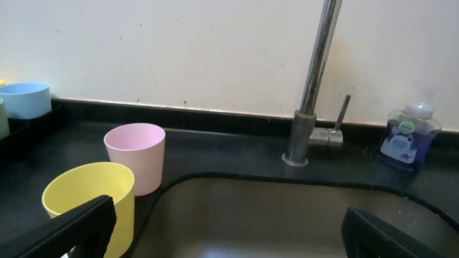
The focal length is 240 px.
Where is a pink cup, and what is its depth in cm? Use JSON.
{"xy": [134, 140], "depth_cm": 32.9}
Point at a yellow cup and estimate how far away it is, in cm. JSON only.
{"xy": [99, 178], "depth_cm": 25.9}
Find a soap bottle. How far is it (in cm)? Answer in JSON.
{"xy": [413, 128], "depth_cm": 39.3}
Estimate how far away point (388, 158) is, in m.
0.429
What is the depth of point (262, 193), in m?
0.382
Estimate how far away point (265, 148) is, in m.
0.445
